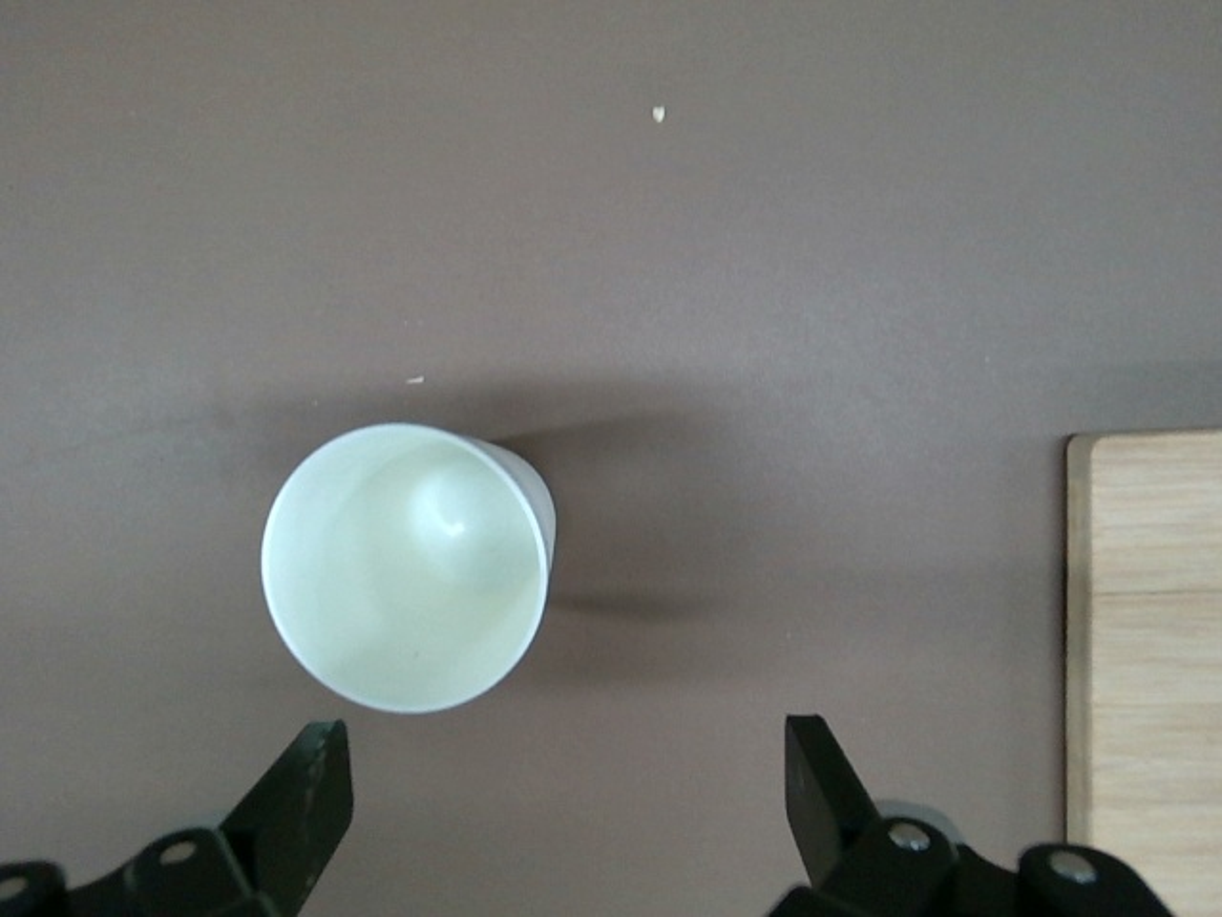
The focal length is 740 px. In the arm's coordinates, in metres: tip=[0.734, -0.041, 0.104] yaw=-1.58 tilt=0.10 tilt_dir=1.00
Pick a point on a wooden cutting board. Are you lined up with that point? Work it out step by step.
Wooden cutting board: at (1142, 635)
Going straight down, the gripper lands at: (608, 607)
Gap right in the image: about 0.178 m
Gap up in the image: about -0.005 m
Image right, in the arm's axes = (cos(yaw), sin(yaw)) = (cos(-1.58), sin(-1.58)) = (-0.009, -1.000)
Image up, in the arm's axes = (-sin(yaw), cos(yaw)) = (1.000, -0.009)
Move = gap right * image right + gap up * image up = 0.178 * (-0.009, -1.000) + (-0.005) * (1.000, -0.009) = (-0.007, -0.178) m
Goal = tip + move = (0.734, -0.041) + (-0.007, -0.178) = (0.727, -0.219) m
Distance to move = sqrt((-0.007)^2 + (-0.178)^2) = 0.178 m
Lined up (within 0.02 m)? 0.178 >= 0.02, so no
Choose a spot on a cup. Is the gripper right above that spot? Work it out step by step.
Cup: at (409, 535)
Going straight down, the gripper lands at: (608, 607)
Gap right in the image: about -0.071 m
Gap up in the image: about 0.027 m
Image right, in the arm's axes = (cos(yaw), sin(yaw)) = (cos(-1.58), sin(-1.58)) = (-0.009, -1.000)
Image up, in the arm's axes = (-sin(yaw), cos(yaw)) = (1.000, -0.009)
Move = gap right * image right + gap up * image up = -0.071 * (-0.009, -1.000) + 0.027 * (1.000, -0.009) = (0.028, 0.071) m
Goal = tip + move = (0.734, -0.041) + (0.028, 0.071) = (0.762, 0.030) m
Distance to move = sqrt(0.028^2 + 0.071^2) = 0.076 m
Lined up (within 0.02 m)? 0.076 >= 0.02, so no
